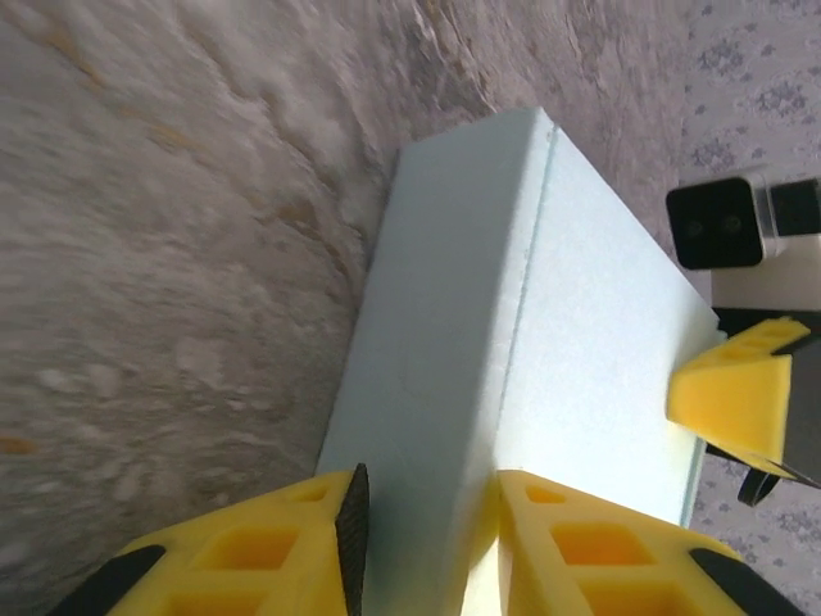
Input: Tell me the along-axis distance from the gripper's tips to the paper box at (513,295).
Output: Something like 0.7 in.
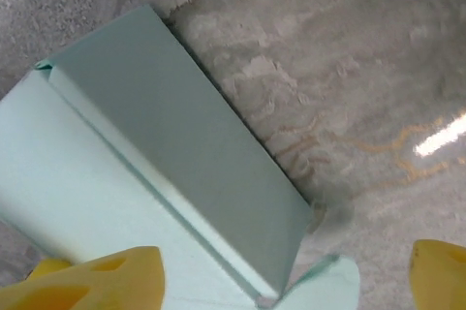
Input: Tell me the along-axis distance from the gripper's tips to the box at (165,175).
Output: Something like 0.9 in.
